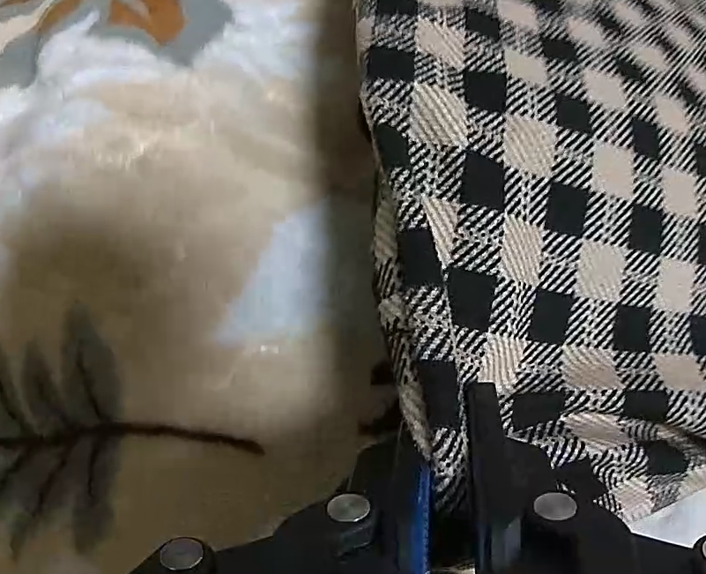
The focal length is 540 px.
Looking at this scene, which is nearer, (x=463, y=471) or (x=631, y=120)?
(x=463, y=471)

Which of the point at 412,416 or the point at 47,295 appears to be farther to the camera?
the point at 47,295

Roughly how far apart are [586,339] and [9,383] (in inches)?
6.10

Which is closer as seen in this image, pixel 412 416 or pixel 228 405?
pixel 412 416

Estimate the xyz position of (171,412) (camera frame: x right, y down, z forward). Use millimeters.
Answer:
(-46, 31, 128)

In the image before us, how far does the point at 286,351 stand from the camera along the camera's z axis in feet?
0.463

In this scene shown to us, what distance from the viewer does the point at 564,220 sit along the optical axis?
131mm

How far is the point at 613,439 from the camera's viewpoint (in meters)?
0.124

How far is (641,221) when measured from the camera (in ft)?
0.445

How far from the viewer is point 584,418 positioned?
0.403 ft

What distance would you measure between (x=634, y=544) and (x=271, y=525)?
8.8 cm

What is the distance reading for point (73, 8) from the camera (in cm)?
17.7

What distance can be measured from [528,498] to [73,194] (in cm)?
13.2

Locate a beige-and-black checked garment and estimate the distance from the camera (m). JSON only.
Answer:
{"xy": [677, 198], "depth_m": 0.140}

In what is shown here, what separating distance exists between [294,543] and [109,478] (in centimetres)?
7.1

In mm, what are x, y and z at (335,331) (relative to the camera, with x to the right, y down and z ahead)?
(-5, 12, 147)

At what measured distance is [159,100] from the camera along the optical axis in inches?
5.79

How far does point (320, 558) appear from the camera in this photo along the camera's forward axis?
0.231 ft

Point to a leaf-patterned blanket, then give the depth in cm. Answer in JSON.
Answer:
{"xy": [60, 198], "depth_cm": 13.5}
